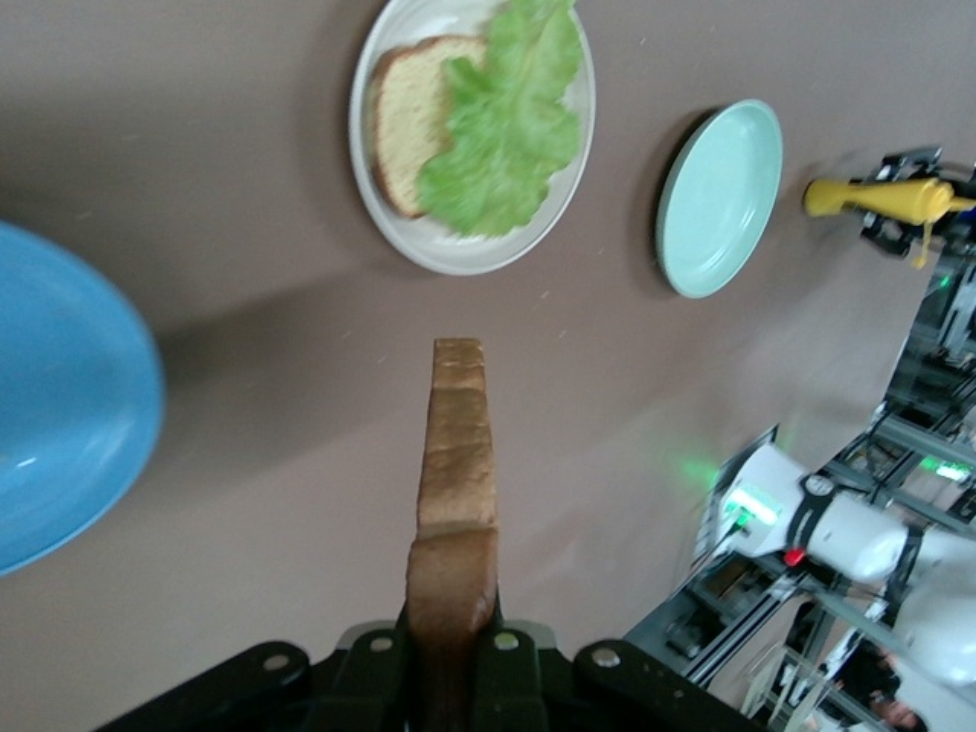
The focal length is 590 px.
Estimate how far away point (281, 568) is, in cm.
47.1
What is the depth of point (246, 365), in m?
0.39
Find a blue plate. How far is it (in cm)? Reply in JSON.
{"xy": [723, 179], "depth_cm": 63.4}
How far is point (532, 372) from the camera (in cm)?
57.3
